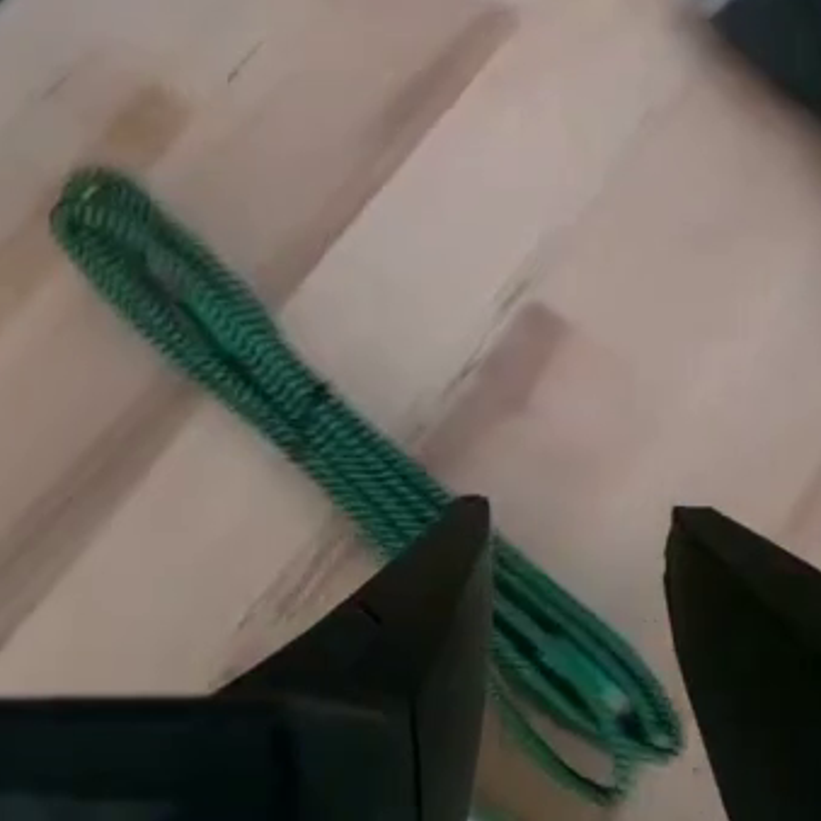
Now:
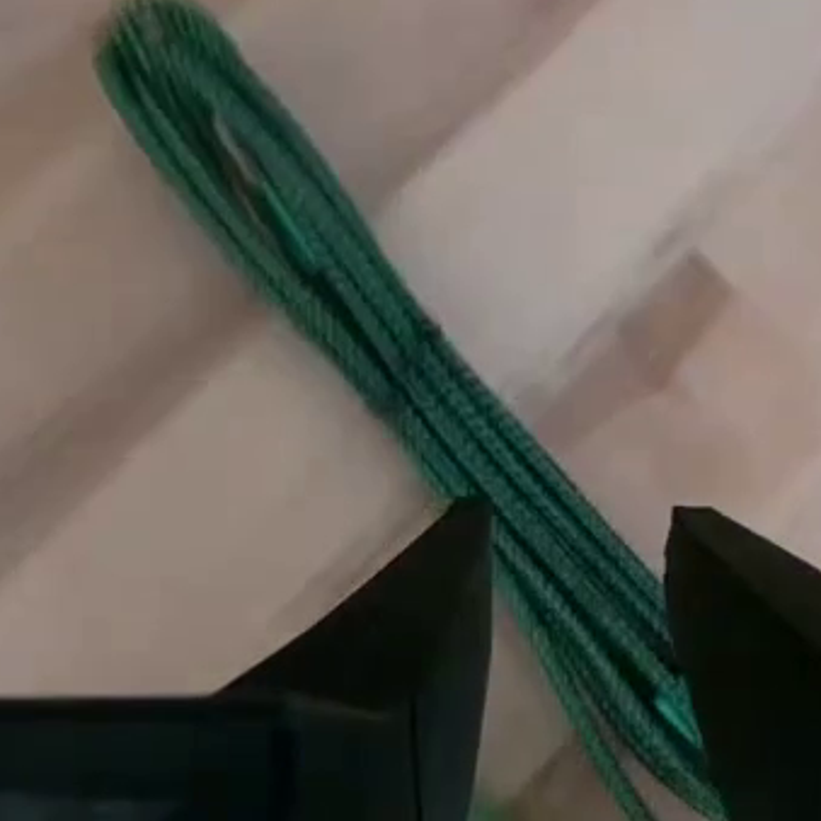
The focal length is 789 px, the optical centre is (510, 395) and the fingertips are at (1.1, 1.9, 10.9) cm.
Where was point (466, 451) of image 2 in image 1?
[367, 483]
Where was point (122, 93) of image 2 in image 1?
[74, 248]
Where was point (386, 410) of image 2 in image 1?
[298, 459]
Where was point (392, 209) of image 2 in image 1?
[292, 302]
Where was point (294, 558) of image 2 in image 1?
[243, 583]
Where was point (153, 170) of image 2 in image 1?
[103, 302]
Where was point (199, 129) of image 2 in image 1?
[136, 268]
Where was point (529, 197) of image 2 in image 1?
[396, 277]
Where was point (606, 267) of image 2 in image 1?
[464, 320]
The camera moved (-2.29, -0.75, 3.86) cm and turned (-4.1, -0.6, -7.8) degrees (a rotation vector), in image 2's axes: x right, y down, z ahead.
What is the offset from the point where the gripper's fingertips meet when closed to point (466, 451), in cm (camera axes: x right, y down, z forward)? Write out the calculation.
Match in image 1: (367, 483)
Lens distortion: small
Without the rotation = (367, 483) rotated by (4.1, 0.6, 7.8) degrees = (369, 407)
Disparity in x = 369 - 466 = -97 px
Pixels from centre = 369 - 510 = -141 px
Depth = (focal length * move right - pixels from centre * move ahead) / disparity = (789 * (-2.29) - (-141) * 3.86) / (-97) = (-1806.81 - (-544.26)) / (-97) = -1262.55 / (-97) = 13.0 cm
Right of the camera = (x - centre x) * depth / focal length = (466 - 510) * 13.0 / 789 = -0.7 cm
Down from the camera = (y - centre y) * depth / focal length = (451 - 395) * 13.0 / 789 = 0.9 cm
From the fingertips = (right, down, depth) - fingertips = (-0.7, 0.9, 13.0) - (1.1, 1.9, 10.9) = (-1.8, -1.0, 2.1) cm
If I closed now, would that point be between the fingertips? no
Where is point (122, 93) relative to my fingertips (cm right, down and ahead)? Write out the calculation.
Match in image 1: (74, 248)
Lens distortion: small
Without the rotation = (74, 248) rotated by (4.1, 0.6, 7.8) degrees = (105, 131)
Disparity in y = 131 - 93 = 38 px
Pixels from centre = 131 - 395 = -264 px
Depth = (focal length * move down - pixels from centre * move ahead) / disparity = (789 * (-0.75) - (-264) * 3.86) / 38 = (-591.75 - (-1019.04)) / 38 = 427.29 / 38 = 11.2 cm
Right of the camera = (x - centre x) * depth / focal length = (122 - 510) * 11.2 / 789 = -5.5 cm
Down from the camera = (y - centre y) * depth / focal length = (93 - 395) * 11.2 / 789 = -4.3 cm
From the fingertips = (right, down, depth) - fingertips = (-5.5, -4.3, 11.2) - (1.1, 1.9, 10.9) = (-6.6, -6.2, 0.3) cm
If I closed now, would that point be between the fingertips? no
